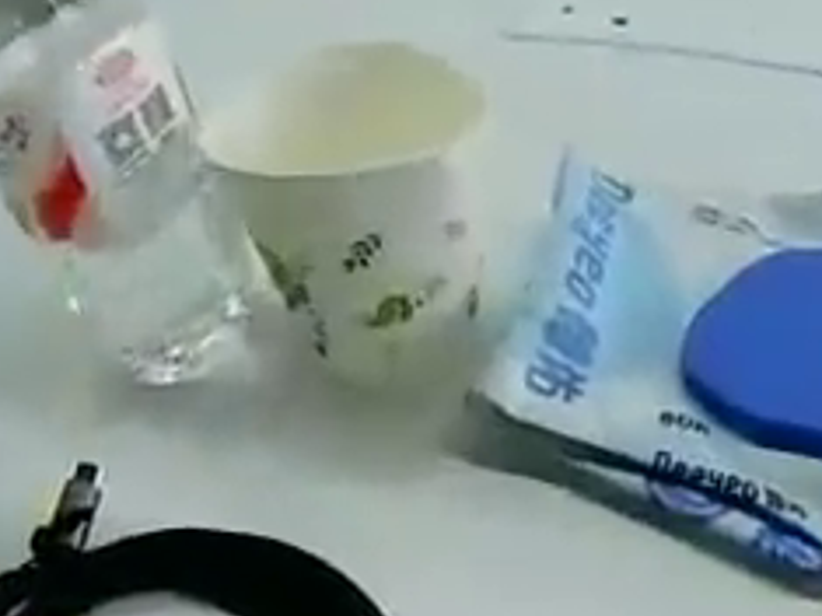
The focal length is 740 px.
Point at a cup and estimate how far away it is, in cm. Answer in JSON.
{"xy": [383, 201], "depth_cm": 15.6}
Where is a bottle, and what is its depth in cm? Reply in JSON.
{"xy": [33, 29], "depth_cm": 15.1}
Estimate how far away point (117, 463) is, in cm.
21.8
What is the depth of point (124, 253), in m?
0.192
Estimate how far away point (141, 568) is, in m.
0.179
